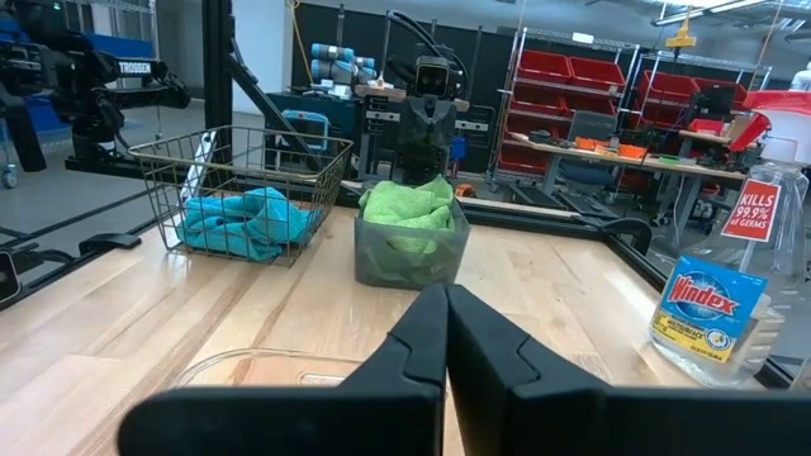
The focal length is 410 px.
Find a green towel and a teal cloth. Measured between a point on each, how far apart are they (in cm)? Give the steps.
Green towel: at (403, 207), depth: about 53.2 cm
Teal cloth: at (241, 226), depth: about 49.1 cm
Offset in the image plane: about 19.5 cm
Depth offset = 53.2 - 49.1 = 4.1 cm
Total distance = sqrt(offset in the image plane^2 + depth offset^2) = sqrt(19.5^2 + 4.1^2) = 19.9 cm
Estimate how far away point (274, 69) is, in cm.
404.2
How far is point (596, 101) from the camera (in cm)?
381.2
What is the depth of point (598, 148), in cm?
294.7
